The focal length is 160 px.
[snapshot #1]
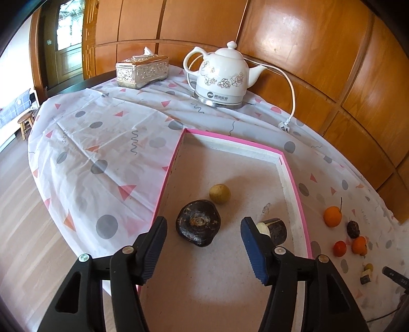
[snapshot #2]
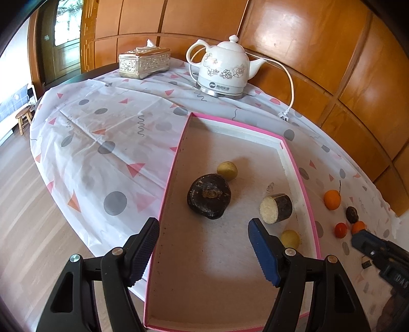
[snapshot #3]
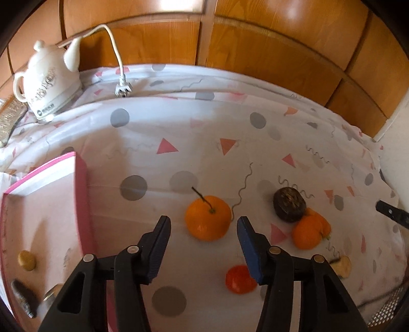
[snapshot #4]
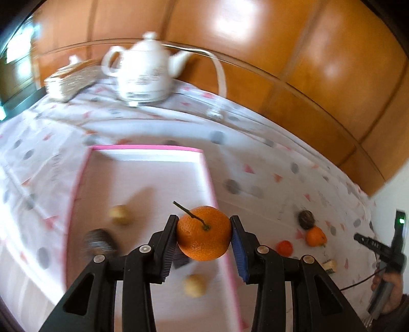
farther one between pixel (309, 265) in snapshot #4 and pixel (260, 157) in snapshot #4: pixel (260, 157) in snapshot #4
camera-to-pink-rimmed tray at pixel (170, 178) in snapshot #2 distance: 16.5 centimetres
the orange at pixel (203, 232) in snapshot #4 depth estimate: 9.3 centimetres
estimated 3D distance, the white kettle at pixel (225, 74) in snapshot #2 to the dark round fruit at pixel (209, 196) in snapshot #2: 35.0 centimetres
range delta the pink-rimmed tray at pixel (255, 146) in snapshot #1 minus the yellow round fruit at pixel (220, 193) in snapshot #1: 7.5 centimetres
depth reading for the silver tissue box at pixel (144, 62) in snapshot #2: 37.9 centimetres
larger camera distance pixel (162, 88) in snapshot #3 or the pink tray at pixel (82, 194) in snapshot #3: pixel (162, 88) in snapshot #3
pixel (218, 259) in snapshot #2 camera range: 14.6 centimetres
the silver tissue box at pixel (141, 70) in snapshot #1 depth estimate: 38.4 centimetres
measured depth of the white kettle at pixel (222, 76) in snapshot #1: 33.4 centimetres
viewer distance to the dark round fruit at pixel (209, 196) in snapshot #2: 16.3 centimetres
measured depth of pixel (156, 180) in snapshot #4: 23.0 centimetres
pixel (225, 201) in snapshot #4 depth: 24.4 centimetres
